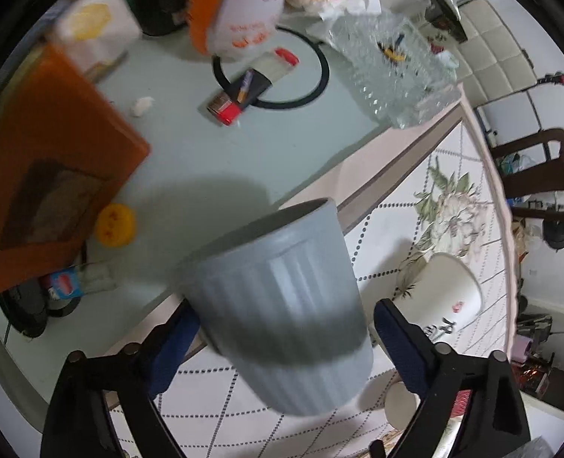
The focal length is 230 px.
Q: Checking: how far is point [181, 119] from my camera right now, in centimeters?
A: 15.2 centimeters
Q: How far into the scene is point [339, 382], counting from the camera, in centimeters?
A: 9.0 centimeters
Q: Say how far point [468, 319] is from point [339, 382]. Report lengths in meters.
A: 0.154 meters
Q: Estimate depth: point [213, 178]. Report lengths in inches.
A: 6.3 inches
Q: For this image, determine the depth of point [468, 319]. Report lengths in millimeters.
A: 145 millimeters
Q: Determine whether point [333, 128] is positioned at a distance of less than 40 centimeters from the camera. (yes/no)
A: yes
